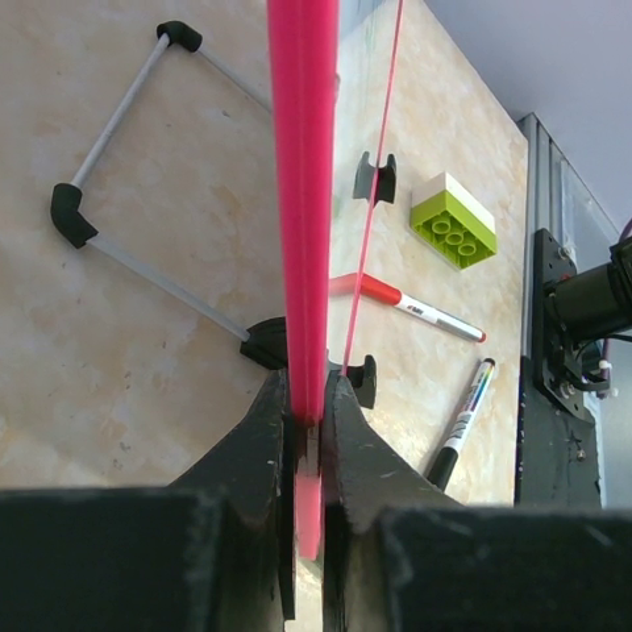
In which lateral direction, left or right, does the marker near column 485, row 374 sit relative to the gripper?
right

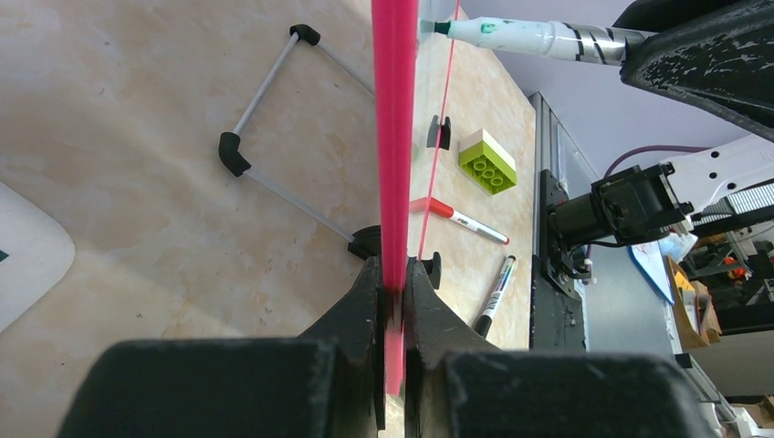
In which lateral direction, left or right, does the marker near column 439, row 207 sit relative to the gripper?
right

